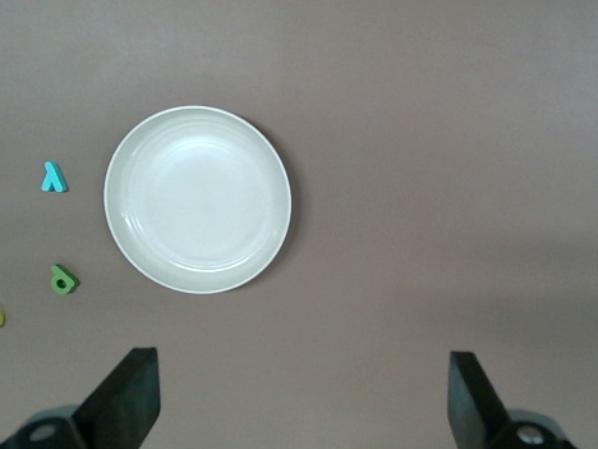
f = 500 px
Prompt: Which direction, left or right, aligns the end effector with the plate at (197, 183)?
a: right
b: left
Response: b

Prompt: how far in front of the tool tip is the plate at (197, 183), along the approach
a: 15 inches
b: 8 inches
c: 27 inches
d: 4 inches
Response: a

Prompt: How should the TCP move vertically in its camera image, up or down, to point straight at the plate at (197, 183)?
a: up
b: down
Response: a

